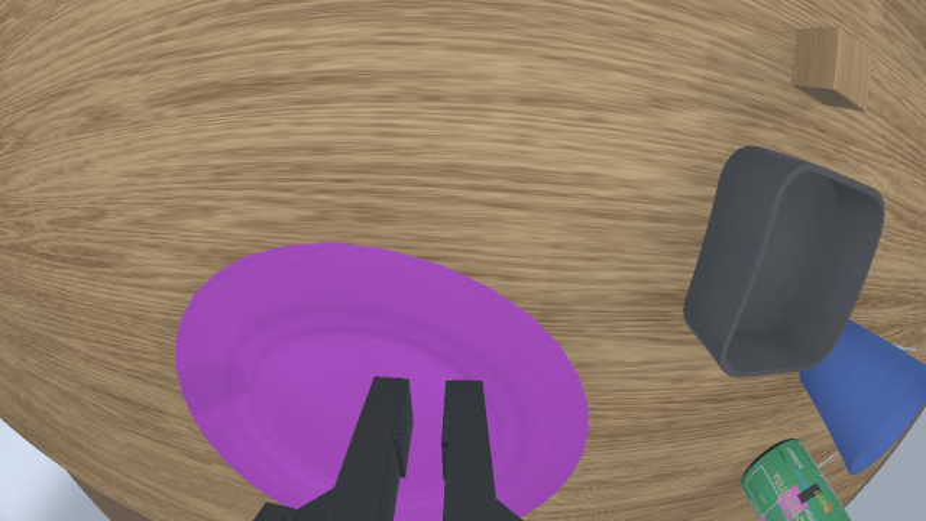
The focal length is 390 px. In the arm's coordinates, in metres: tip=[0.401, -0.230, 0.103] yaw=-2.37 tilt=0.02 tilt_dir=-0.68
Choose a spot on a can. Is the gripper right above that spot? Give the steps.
Can: at (790, 486)
Where the gripper would land: (440, 310)
Error right in the image ≈ 0.258 m
Error up in the image ≈ -0.148 m
Image right, in the arm's axes = (cos(yaw), sin(yaw)) = (cos(-2.37), sin(-2.37)) = (-0.717, -0.697)
Image up, in the arm's axes = (-sin(yaw), cos(yaw)) = (0.697, -0.717)
Move = error right × image right + error up × image up = 0.258 × (-0.717, -0.697) + (-0.148) × (0.697, -0.717) = (-0.288, -0.074) m
Target = tip + move = (0.401, -0.230) + (-0.288, -0.074) = (0.113, -0.304) m
Length of the move = √((-0.288)² + (-0.074)²) = 0.297 m
Lined up (within 0.02 m)? 0.297 ≥ 0.02, so no
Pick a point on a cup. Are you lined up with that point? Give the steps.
Cup: at (858, 394)
Where the gripper would land: (440, 310)
Error right in the image ≈ 0.232 m
Error up in the image ≈ -0.038 m
Image right, in the arm's axes = (cos(yaw), sin(yaw)) = (cos(-2.37), sin(-2.37)) = (-0.717, -0.697)
Image up, in the arm's axes = (-sin(yaw), cos(yaw)) = (0.697, -0.717)
Move = error right × image right + error up × image up = 0.232 × (-0.717, -0.697) + (-0.038) × (0.697, -0.717) = (-0.193, -0.134) m
Target = tip + move = (0.401, -0.230) + (-0.193, -0.134) = (0.208, -0.364) m
Length of the move = √((-0.193)² + (-0.134)²) = 0.235 m
Lined up (within 0.02 m)? 0.235 ≥ 0.02, so no
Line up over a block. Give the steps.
Block: at (832, 67)
Where the gripper would land: (440, 310)
Error right in the image ≈ 0.158 m
Error up in the image ≈ 0.115 m
Image right, in the arm's axes = (cos(yaw), sin(yaw)) = (cos(-2.37), sin(-2.37)) = (-0.717, -0.697)
Image up, in the arm's axes = (-sin(yaw), cos(yaw)) = (0.697, -0.717)
Move = error right × image right + error up × image up = 0.158 × (-0.717, -0.697) + 0.115 × (0.697, -0.717) = (-0.033, -0.193) m
Target = tip + move = (0.401, -0.230) + (-0.033, -0.193) = (0.368, -0.423) m
Length of the move = √((-0.033)² + (-0.193)²) = 0.196 m
Already lined up (within 0.02 m)? 0.196 ≥ 0.02, so no
